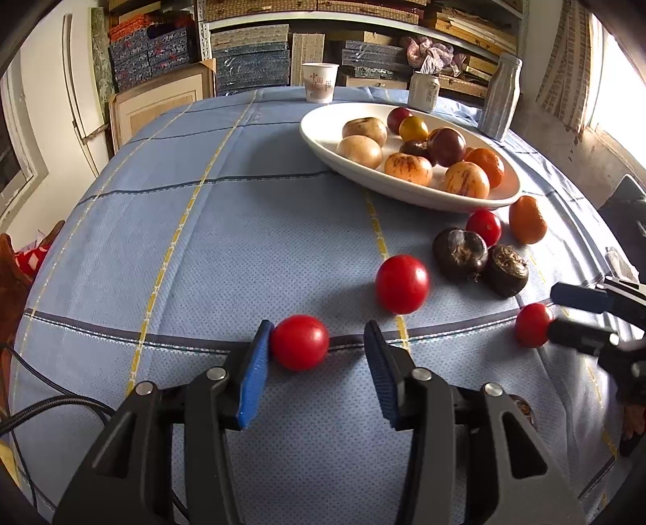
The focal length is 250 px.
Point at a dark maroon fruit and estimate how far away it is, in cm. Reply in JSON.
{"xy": [458, 250], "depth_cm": 14.7}
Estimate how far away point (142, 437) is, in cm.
4.2
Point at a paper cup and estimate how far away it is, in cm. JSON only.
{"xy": [319, 75], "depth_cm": 36.7}
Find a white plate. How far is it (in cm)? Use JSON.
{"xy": [321, 126], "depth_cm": 25.9}
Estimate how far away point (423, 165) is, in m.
0.173
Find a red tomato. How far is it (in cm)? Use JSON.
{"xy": [402, 281], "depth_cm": 12.3}
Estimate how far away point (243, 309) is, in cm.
13.9
